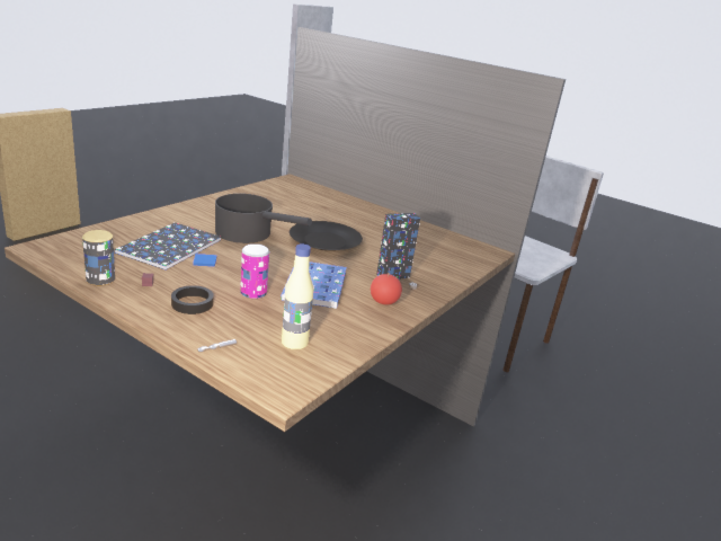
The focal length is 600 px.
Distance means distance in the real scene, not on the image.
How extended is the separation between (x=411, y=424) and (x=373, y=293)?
896 millimetres

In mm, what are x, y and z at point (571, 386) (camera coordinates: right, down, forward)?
(908, 496, 2590)

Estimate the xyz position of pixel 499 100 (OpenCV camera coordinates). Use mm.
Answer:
(426, -519, 1843)

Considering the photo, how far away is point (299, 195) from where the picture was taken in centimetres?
220.8

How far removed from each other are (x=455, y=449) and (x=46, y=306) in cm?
185.3

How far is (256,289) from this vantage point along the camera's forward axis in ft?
4.83

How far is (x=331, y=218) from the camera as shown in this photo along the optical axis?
2045 millimetres

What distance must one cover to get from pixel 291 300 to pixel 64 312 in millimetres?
1772

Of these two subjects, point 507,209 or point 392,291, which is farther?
point 507,209

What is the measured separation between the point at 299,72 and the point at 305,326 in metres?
1.28

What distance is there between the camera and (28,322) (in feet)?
8.26

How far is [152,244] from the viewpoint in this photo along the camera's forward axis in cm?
167.2

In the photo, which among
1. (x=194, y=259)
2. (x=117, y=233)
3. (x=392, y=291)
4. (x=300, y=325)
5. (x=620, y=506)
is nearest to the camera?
(x=300, y=325)

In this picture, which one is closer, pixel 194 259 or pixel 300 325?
pixel 300 325

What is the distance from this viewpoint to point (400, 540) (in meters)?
1.76

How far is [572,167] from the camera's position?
259.8 cm

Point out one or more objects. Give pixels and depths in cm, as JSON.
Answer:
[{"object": "can", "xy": [255, 271], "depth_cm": 145.0}, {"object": "bottle", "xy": [297, 302], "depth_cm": 126.4}, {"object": "box", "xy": [398, 245], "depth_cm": 163.4}]

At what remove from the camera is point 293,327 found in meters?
1.29
